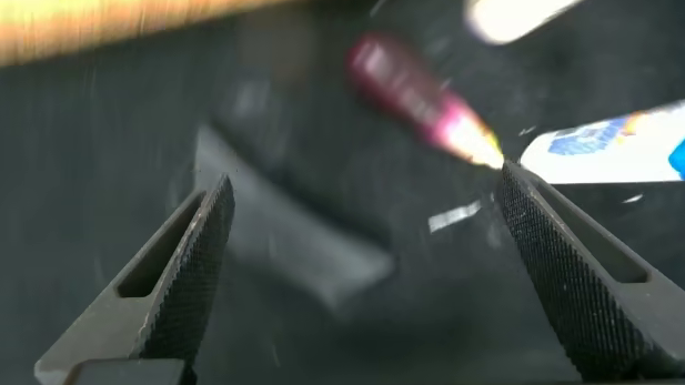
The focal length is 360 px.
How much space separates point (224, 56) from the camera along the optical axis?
0.931 feet

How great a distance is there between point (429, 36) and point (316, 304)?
25.5 centimetres

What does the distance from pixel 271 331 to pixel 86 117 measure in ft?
0.711

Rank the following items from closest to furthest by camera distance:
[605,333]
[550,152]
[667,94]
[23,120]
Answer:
[605,333] < [23,120] < [550,152] < [667,94]

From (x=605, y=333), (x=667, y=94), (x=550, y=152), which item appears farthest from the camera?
(x=667, y=94)

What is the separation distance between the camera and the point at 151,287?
79 millimetres

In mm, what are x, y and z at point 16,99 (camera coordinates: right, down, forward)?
(-235, -67, 251)

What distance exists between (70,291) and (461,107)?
0.332 metres

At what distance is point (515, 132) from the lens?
0.341m

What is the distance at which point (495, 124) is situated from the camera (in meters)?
0.336

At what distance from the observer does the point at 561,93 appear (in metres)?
0.352

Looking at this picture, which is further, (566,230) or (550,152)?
(550,152)

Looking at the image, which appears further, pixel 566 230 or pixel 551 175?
pixel 551 175

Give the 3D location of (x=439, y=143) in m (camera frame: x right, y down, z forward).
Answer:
(0.083, -0.042, 0.311)

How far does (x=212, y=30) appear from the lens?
28.2cm

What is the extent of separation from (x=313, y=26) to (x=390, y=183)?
0.485 ft

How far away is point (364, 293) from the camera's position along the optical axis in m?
0.307

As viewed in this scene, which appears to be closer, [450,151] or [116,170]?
[116,170]

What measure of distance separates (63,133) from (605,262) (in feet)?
1.060

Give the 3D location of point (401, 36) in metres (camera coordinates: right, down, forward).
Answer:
(0.052, -0.138, 0.316)

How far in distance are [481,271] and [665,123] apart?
17.4 centimetres

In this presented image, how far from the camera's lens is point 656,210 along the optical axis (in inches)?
14.83

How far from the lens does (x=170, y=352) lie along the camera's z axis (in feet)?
0.246
